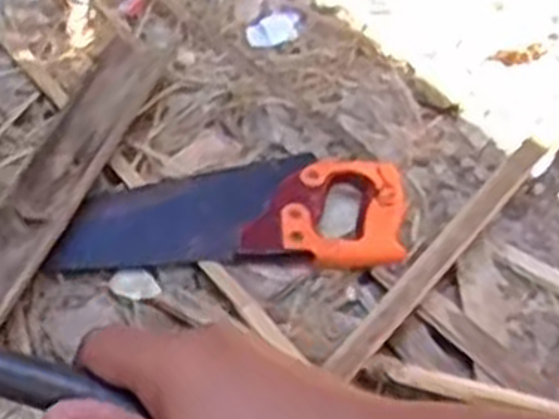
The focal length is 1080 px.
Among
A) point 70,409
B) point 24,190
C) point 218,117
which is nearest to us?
point 70,409

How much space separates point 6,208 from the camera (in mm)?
933

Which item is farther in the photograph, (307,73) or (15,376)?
(307,73)

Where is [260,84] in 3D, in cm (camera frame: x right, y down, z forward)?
(-2.0, -12.8, 111.3)

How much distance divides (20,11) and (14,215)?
330 mm

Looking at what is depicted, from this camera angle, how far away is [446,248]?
3.147 feet

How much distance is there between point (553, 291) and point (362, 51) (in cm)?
33.6

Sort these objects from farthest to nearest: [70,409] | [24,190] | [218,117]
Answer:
[218,117] → [24,190] → [70,409]

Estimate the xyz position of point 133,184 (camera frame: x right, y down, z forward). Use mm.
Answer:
(-137, -24, 1012)

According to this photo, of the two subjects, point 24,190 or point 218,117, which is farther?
point 218,117

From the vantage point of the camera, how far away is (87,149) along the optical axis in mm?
1011

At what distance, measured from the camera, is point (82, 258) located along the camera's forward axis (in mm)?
952

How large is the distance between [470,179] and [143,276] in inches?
14.01

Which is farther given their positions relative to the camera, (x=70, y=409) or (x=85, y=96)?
(x=85, y=96)

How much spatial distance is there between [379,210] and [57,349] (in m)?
0.314

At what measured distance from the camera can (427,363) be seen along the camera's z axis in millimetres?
946

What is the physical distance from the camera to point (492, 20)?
48.10 inches

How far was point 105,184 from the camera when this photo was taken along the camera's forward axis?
1014 millimetres

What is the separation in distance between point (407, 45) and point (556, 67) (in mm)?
155

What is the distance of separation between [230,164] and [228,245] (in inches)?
5.51

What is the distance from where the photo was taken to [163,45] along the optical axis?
45.16 inches

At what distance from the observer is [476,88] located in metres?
1.173

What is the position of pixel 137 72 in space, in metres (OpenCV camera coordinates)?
(-0.145, -0.141, 1.102)
